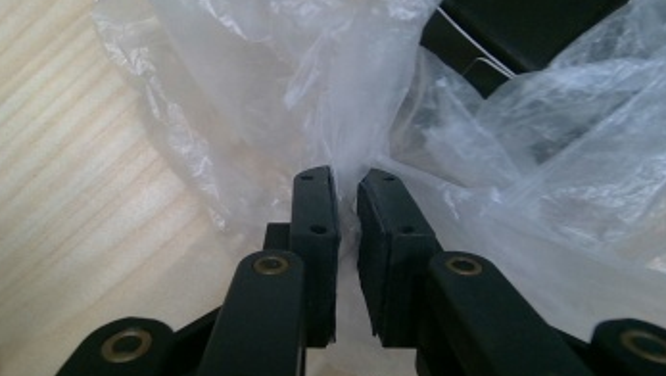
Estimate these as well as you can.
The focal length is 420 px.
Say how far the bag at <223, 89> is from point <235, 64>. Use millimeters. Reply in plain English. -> They're about 9 mm apart.
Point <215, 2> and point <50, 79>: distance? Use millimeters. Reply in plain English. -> That's roughly 60 mm.
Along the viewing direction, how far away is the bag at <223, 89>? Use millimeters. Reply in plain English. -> That's 124 mm.
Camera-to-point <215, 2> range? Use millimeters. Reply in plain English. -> Estimated at 127 mm.
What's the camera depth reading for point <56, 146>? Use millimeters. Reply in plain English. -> It's about 126 mm away.
